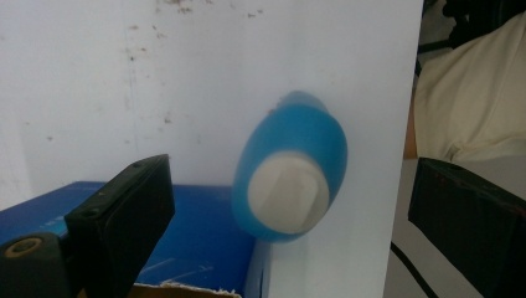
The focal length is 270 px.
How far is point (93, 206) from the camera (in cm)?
6.4
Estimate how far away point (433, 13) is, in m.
0.696
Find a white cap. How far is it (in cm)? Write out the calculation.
Location: (288, 193)
Opposite edges: (262, 224), (314, 162)
Span in the image = √((314 − 262)² + (224 − 162)²) = 81 px
Physical span ≈ 3.4 cm
Distance from the camera = focal length × physical span ÷ span in the image = 270 × 3.4 ÷ 81 = 11.3 cm
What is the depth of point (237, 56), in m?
0.268
